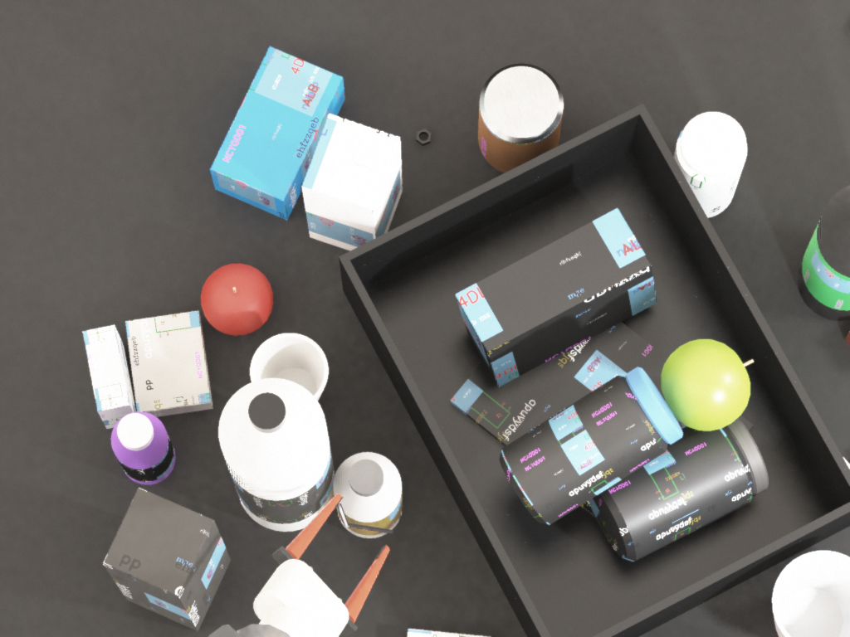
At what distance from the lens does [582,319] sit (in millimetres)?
2698

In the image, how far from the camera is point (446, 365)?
2761 mm

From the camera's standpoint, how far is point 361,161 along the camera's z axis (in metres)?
2.633

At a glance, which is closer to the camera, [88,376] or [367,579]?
[367,579]

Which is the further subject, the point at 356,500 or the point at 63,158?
the point at 63,158

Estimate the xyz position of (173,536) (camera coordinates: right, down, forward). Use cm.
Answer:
(-20.6, 17.8, 251.8)

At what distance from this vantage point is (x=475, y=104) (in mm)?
2821

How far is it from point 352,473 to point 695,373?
11.88 inches

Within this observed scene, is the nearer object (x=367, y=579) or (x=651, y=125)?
(x=367, y=579)

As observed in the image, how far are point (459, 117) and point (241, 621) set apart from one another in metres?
0.503

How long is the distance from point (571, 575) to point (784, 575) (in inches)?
8.08

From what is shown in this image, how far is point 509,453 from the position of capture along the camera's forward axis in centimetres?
260.8

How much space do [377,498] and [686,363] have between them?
0.938ft

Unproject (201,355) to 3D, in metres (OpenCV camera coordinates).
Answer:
(-0.199, 0.033, 2.739)

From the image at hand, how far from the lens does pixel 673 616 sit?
269.3 cm

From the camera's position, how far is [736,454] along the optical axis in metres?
2.645

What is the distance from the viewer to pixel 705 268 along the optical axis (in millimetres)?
2746
